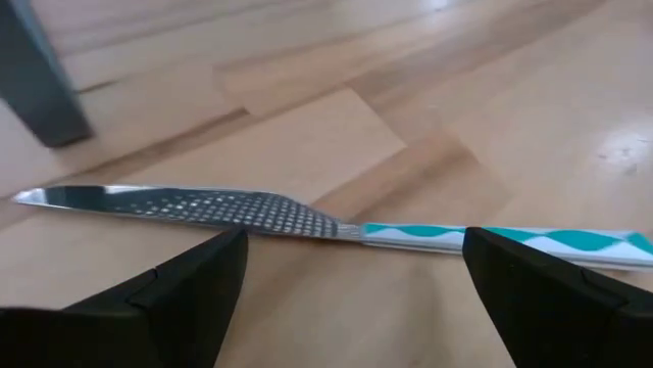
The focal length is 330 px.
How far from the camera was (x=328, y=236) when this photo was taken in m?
0.118

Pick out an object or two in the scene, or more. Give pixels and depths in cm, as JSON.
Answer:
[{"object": "knife", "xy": [337, 230], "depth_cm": 12.1}]

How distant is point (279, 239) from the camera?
0.118 m

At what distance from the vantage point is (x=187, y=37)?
0.161m

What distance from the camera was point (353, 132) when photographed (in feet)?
0.492

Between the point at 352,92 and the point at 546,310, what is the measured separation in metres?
0.122

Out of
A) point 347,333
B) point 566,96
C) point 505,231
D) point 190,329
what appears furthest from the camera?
point 566,96

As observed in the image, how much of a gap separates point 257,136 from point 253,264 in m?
0.055

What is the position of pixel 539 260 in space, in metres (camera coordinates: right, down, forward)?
(0.051, 0.018, 0.079)

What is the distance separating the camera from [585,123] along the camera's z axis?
0.610ft

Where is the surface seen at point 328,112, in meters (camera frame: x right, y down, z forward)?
(-0.001, -0.034, 0.153)

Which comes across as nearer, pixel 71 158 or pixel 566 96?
pixel 71 158

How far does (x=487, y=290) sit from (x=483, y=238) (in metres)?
0.015

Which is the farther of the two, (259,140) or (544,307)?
(259,140)

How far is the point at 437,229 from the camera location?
0.419 feet

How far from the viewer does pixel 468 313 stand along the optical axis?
117 mm

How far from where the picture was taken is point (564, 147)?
172 mm

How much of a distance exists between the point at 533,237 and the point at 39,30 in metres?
0.230
